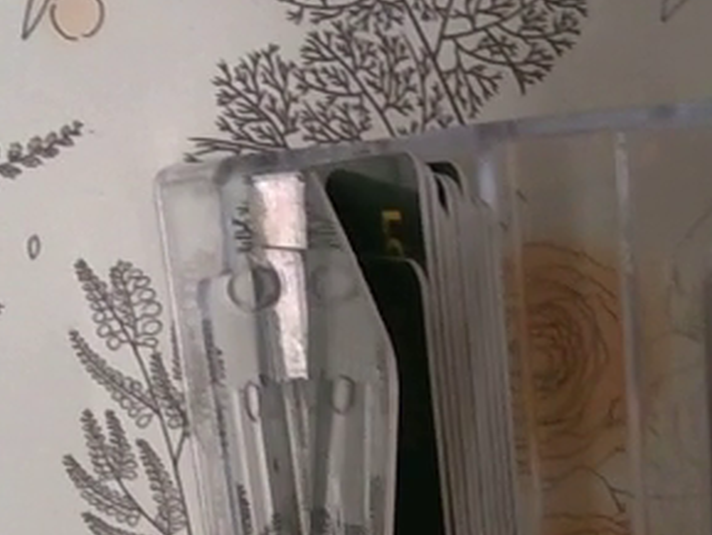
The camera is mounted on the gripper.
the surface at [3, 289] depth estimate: 14 centimetres
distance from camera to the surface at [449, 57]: 15 centimetres
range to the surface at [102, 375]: 14 centimetres
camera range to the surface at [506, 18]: 16 centimetres
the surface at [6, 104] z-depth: 14 centimetres
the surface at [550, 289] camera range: 16 centimetres
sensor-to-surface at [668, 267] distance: 16 centimetres
